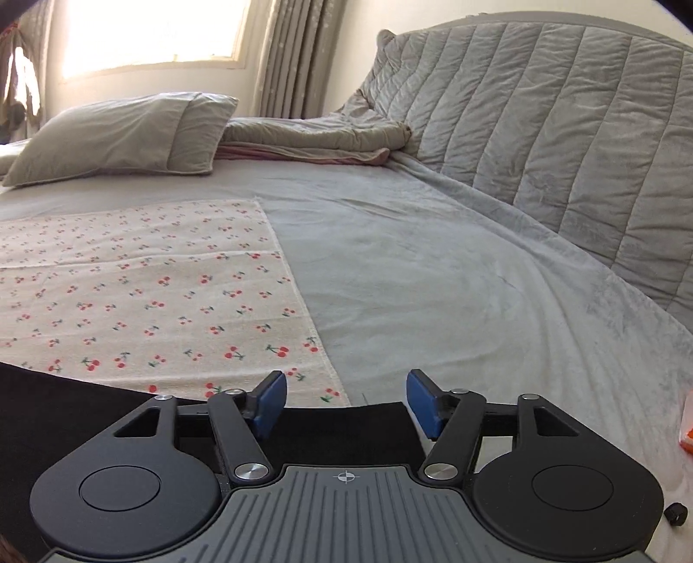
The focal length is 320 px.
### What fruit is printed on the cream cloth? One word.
Cherries

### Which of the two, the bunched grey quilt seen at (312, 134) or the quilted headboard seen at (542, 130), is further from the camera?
As for the bunched grey quilt seen at (312, 134) and the quilted headboard seen at (542, 130), the farther away is the bunched grey quilt.

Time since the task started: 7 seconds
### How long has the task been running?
7 seconds

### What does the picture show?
A gripper faces a bed with a grey sheet, a pillow, bunched bedding and a patterned cloth, with a bright window and curtain behind.

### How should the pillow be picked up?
Pinch a loose edge or corner firmly and lift it slowly, since it is soft and bulky.

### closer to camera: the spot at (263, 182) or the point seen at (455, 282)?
In the depth comparison of the spot at (263, 182) and the point seen at (455, 282), the closer one is the point seen at (455, 282).

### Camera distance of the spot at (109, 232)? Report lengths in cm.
In camera coordinates, the spot at (109, 232) has a depth of 36 centimeters.

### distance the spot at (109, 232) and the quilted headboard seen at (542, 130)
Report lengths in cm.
The distance of the spot at (109, 232) from the quilted headboard seen at (542, 130) is about 84 centimeters.

